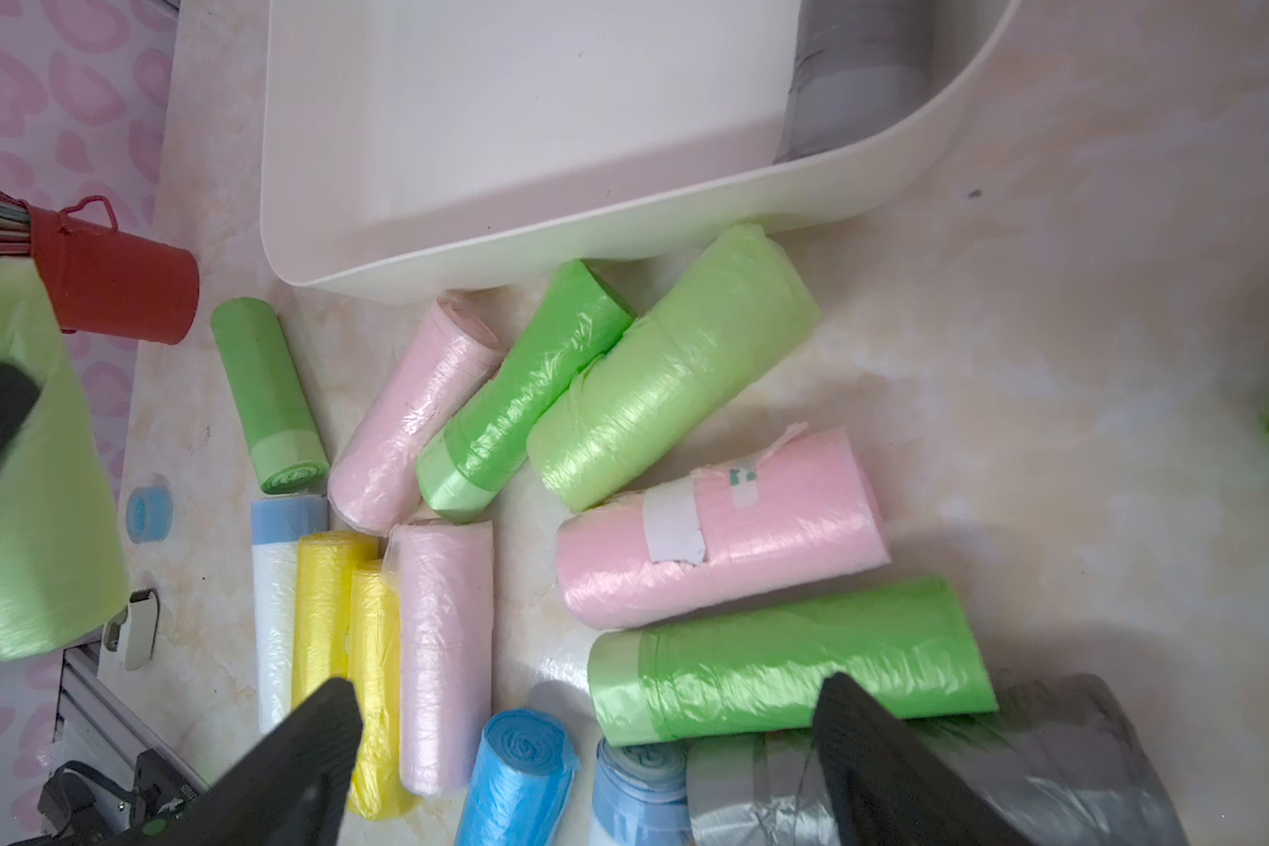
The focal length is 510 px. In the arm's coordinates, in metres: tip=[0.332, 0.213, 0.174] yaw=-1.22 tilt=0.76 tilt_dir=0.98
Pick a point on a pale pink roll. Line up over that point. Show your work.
Pale pink roll: pixel (774, 519)
Where the gripper would land: (731, 592)
Offset right in the picture ≈ 0.017 m
Offset up in the picture ≈ 0.027 m
Picture right, in the arm's axes = (cos(yaw), sin(yaw)) = (cos(-1.22), sin(-1.22)) = (0.344, -0.939)
Picture up, in the arm's axes = (-sin(yaw), cos(yaw)) = (0.939, 0.344)
Move = offset right · picture right + offset up · picture up = 0.017 · (0.344, -0.939) + 0.027 · (0.939, 0.344) = (0.031, -0.007) m
New position = tip + move = (0.332, 0.213) + (0.031, -0.007) = (0.363, 0.206) m
Length of the move = √(0.031² + (-0.007)²) = 0.032 m
Lined up before the move (within 0.02 m)? 0.032 ≥ 0.02, so no
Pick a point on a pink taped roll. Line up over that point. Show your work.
Pink taped roll: pixel (440, 557)
Where the gripper would land: (731, 592)
Offset right in the picture ≈ -0.150 m
Offset up in the picture ≈ 0.003 m
Picture right, in the arm's axes = (cos(yaw), sin(yaw)) = (cos(-1.22), sin(-1.22)) = (0.344, -0.939)
Picture up, in the arm's axes = (-sin(yaw), cos(yaw)) = (0.939, 0.344)
Move = offset right · picture right + offset up · picture up = -0.150 · (0.344, -0.939) + 0.003 · (0.939, 0.344) = (-0.049, 0.142) m
New position = tip + move = (0.332, 0.213) + (-0.049, 0.142) = (0.283, 0.355) m
Length of the move = √((-0.049)² + 0.142²) = 0.150 m
Lined up before the move (within 0.02 m)? 0.150 ≥ 0.02, so no
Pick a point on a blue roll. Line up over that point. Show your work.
Blue roll: pixel (526, 765)
Where the gripper would land: (731, 592)
Offset right in the picture ≈ -0.105 m
Offset up in the picture ≈ -0.089 m
Picture right, in the arm's axes = (cos(yaw), sin(yaw)) = (cos(-1.22), sin(-1.22)) = (0.344, -0.939)
Picture up, in the arm's axes = (-sin(yaw), cos(yaw)) = (0.939, 0.344)
Move = offset right · picture right + offset up · picture up = -0.105 · (0.344, -0.939) + (-0.089) · (0.939, 0.344) = (-0.120, 0.068) m
New position = tip + move = (0.332, 0.213) + (-0.120, 0.068) = (0.212, 0.281) m
Length of the move = √((-0.120)² + 0.068²) = 0.138 m
Lined up before the move (within 0.02 m)? 0.138 ≥ 0.02, so no
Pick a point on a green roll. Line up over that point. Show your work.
Green roll: pixel (738, 310)
Where the gripper would land: (731, 592)
Offset right in the picture ≈ 0.008 m
Offset up in the picture ≈ 0.100 m
Picture right, in the arm's axes = (cos(yaw), sin(yaw)) = (cos(-1.22), sin(-1.22)) = (0.344, -0.939)
Picture up, in the arm's axes = (-sin(yaw), cos(yaw)) = (0.939, 0.344)
Move = offset right · picture right + offset up · picture up = 0.008 · (0.344, -0.939) + 0.100 · (0.939, 0.344) = (0.097, 0.027) m
New position = tip + move = (0.332, 0.213) + (0.097, 0.027) = (0.429, 0.240) m
Length of the move = √(0.097² + 0.027²) = 0.101 m
Lined up before the move (within 0.02 m)? 0.101 ≥ 0.02, so no
